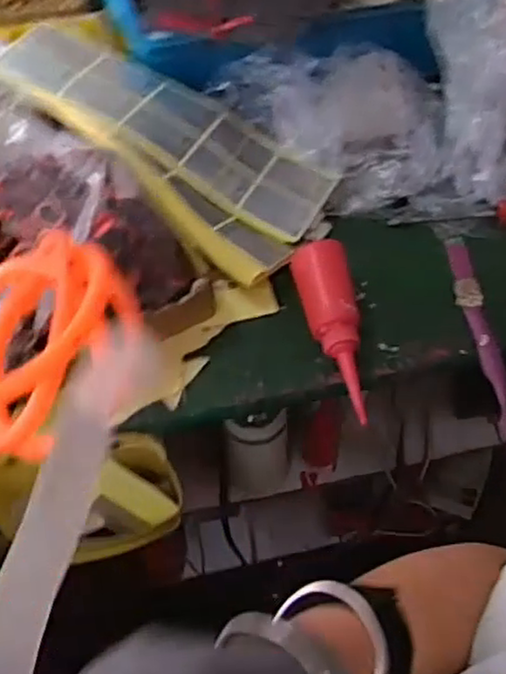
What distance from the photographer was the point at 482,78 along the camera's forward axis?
0.653m

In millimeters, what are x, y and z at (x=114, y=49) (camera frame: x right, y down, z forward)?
(-133, -273, 744)

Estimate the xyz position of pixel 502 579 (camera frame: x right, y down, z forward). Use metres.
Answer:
(0.131, 0.127, 0.347)

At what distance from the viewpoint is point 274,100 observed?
0.728 meters

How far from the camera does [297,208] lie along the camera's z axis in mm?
669

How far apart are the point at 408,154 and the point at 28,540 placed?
0.543m

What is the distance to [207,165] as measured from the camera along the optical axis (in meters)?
0.671

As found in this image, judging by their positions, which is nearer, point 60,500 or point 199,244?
point 60,500

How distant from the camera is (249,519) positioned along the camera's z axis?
1.180m

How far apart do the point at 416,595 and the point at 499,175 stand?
48.0 cm

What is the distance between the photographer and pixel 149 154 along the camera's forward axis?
2.147 ft

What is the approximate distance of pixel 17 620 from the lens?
251 mm

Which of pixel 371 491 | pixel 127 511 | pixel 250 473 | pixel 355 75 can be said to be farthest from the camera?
pixel 371 491

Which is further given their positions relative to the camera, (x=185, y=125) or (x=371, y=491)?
(x=371, y=491)

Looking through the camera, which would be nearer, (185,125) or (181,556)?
(185,125)

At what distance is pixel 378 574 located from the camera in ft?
1.075

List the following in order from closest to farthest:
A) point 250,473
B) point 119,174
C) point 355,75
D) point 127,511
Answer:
1. point 119,174
2. point 127,511
3. point 355,75
4. point 250,473

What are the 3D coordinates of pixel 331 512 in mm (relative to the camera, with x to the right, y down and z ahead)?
(132, 295, 1142)

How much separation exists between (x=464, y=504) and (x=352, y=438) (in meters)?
0.264

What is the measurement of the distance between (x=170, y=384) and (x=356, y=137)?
30.5 centimetres

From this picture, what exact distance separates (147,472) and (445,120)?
1.406ft

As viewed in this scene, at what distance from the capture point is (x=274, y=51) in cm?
72.3
